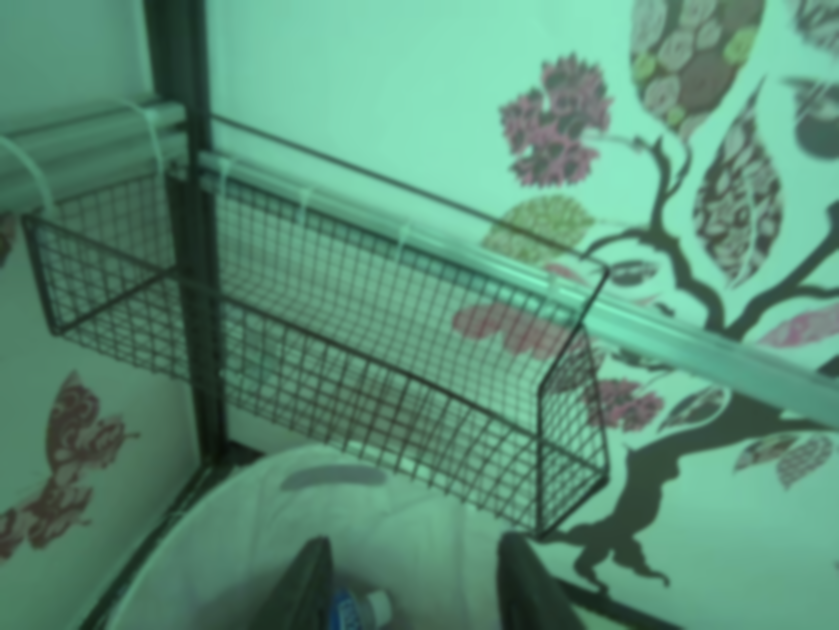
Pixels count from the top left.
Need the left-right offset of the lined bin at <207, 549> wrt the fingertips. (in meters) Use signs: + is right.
-0.143

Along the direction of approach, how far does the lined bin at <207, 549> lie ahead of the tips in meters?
0.127

